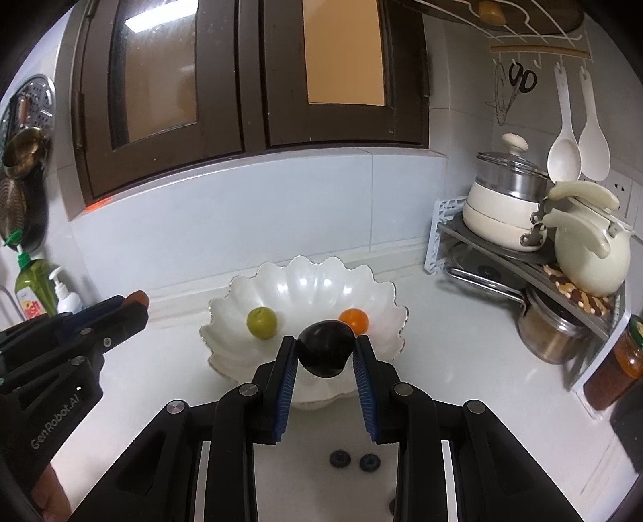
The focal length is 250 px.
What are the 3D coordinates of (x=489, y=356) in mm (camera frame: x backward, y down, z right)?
(-313, 127, 259)

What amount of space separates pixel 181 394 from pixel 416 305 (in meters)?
0.42

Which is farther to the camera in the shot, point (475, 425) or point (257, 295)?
point (257, 295)

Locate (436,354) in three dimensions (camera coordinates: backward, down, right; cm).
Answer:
(-33.4, 11.8, 16.8)

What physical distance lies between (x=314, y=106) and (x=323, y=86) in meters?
0.05

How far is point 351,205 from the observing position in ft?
1.45

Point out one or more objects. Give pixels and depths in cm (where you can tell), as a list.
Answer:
- green fruit (261, 317): 35.0 cm
- white scalloped bowl (322, 277): 44.0 cm
- dark plum (326, 353): 10.9 cm
- steel pot (551, 333)
- kettle (591, 253)
- rack (546, 282)

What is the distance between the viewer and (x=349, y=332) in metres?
0.12

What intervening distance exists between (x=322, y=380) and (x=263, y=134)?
1.359 ft

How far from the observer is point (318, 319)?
40.5cm

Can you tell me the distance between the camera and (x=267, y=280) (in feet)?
1.40

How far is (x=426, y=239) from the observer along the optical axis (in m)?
0.54

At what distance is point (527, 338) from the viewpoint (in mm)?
309

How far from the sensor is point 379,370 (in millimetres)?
88

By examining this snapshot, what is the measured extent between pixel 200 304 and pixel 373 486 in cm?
41.4

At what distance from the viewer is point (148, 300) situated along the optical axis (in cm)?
12.9

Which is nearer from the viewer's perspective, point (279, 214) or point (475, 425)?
point (475, 425)

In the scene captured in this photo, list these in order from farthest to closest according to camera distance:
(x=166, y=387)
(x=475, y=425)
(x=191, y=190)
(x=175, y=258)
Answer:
(x=175, y=258) > (x=191, y=190) > (x=166, y=387) > (x=475, y=425)
